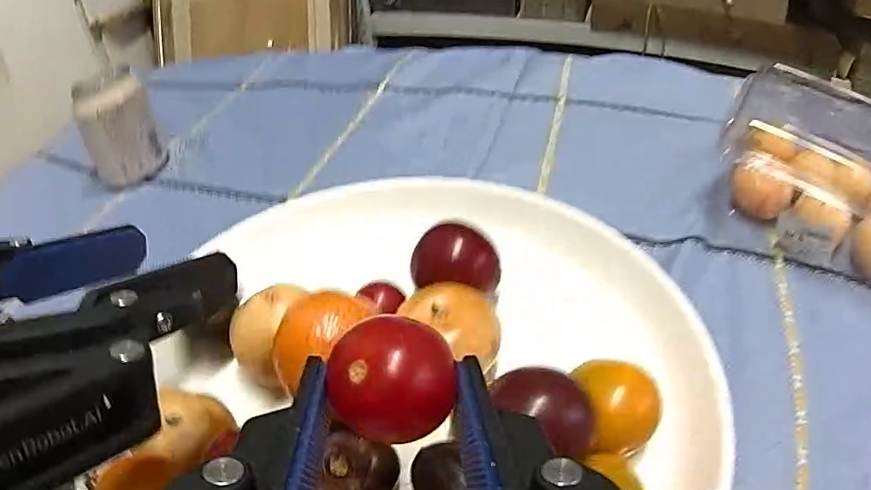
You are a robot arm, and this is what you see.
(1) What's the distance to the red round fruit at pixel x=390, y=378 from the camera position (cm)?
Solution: ~10.8 centimeters
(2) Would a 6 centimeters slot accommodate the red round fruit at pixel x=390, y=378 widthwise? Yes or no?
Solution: yes
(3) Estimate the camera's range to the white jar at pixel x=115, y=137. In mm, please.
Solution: ~369 millimeters
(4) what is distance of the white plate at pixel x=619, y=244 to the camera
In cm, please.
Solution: ~22.8 centimeters
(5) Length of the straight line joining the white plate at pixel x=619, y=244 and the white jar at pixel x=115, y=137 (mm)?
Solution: ~362 millimeters
